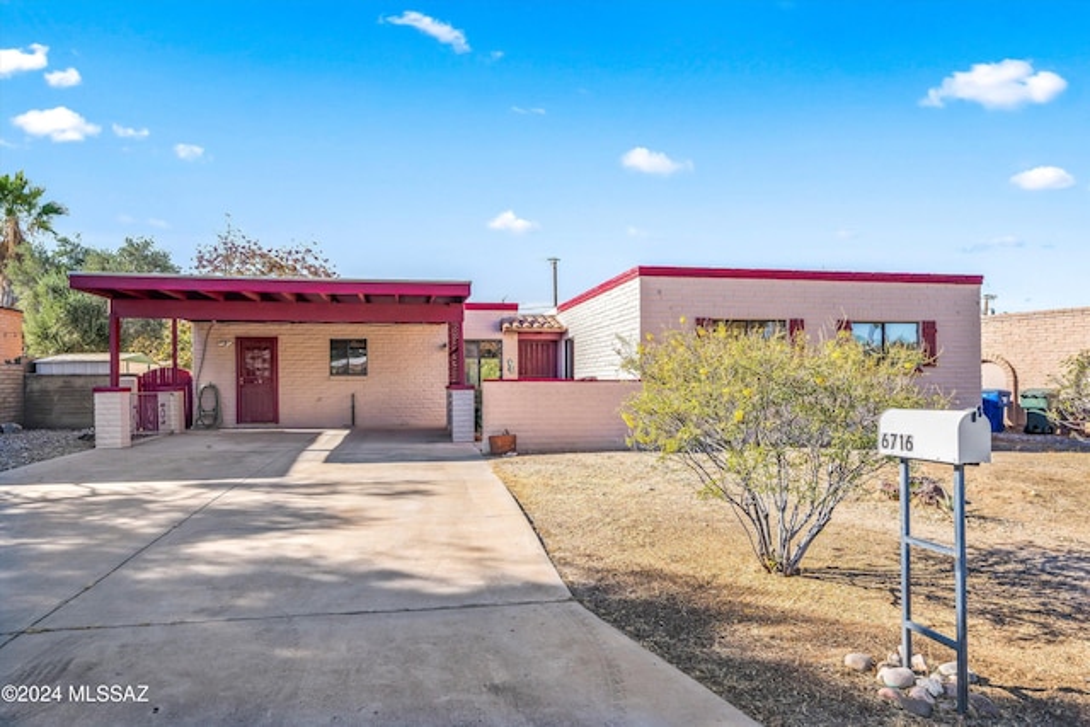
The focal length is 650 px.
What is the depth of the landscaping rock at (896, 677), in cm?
307.2
